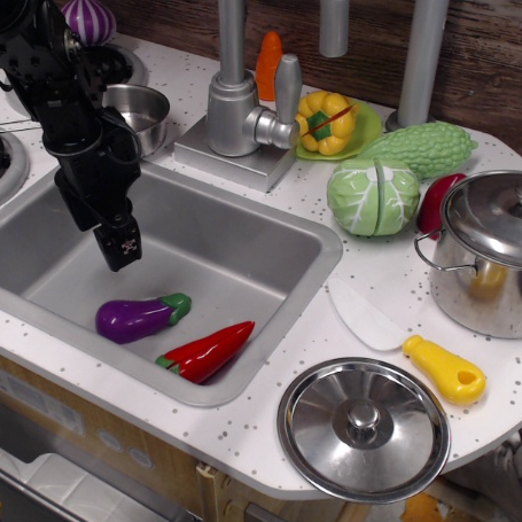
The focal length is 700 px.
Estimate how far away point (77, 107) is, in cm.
43.4
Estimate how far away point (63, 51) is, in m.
0.399
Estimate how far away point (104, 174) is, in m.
0.484
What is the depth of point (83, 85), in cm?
42.3
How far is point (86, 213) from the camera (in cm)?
55.1
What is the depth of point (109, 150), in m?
0.473
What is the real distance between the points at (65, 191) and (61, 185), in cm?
0.5
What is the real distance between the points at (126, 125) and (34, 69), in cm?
8.6
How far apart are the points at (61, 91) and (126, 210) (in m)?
0.089
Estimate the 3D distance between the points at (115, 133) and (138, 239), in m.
0.079
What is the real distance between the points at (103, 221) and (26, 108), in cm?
9.9
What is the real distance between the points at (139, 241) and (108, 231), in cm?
3.0
